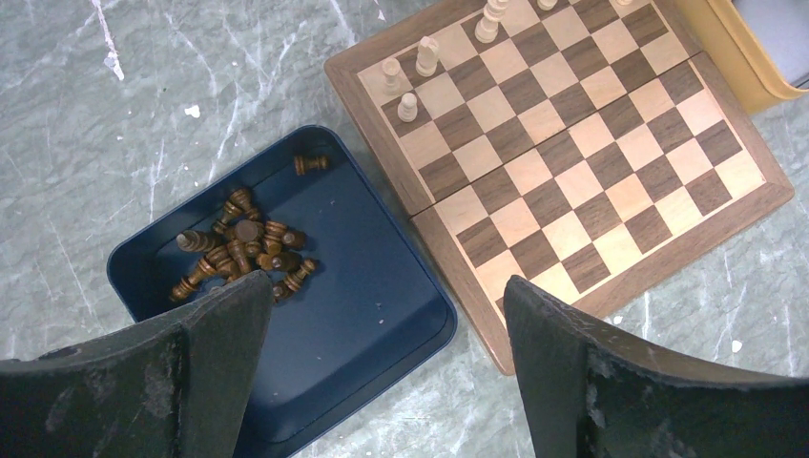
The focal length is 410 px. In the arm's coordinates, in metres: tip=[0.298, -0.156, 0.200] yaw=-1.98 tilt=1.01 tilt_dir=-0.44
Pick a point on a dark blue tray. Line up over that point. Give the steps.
Dark blue tray: at (366, 322)
Where the gripper would land: (383, 281)
Offset right in the image ~ -0.014 m
Offset up in the image ~ -0.033 m
Image right, in the arm's axes = (cos(yaw), sin(yaw)) = (cos(-1.98), sin(-1.98)) = (-0.398, -0.917)
Image up, in the arm's axes = (-sin(yaw), cos(yaw)) = (0.917, -0.398)
Move = offset right * image right + offset up * image up = -0.014 * (-0.398, -0.917) + (-0.033) * (0.917, -0.398) = (-0.025, 0.026) m
Goal = tip + move = (0.298, -0.156) + (-0.025, 0.026) = (0.273, -0.130) m
Distance to move = sqrt((-0.025)**2 + 0.026**2) = 0.036 m
Lined up already (within 0.02 m)? 0.036 >= 0.02, so no
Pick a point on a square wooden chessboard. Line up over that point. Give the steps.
Square wooden chessboard: at (580, 166)
Where the gripper would land: (383, 281)
Offset right in the image ~ 0.156 m
Offset up in the image ~ 0.094 m
Image right, in the arm's axes = (cos(yaw), sin(yaw)) = (cos(-1.98), sin(-1.98)) = (-0.398, -0.917)
Image up, in the arm's axes = (-sin(yaw), cos(yaw)) = (0.917, -0.398)
Move = offset right * image right + offset up * image up = 0.156 * (-0.398, -0.917) + 0.094 * (0.917, -0.398) = (0.024, -0.180) m
Goal = tip + move = (0.298, -0.156) + (0.024, -0.180) = (0.322, -0.336) m
Distance to move = sqrt(0.024**2 + (-0.180)**2) = 0.182 m
Lined up already (within 0.02 m)? 0.182 >= 0.02, so no
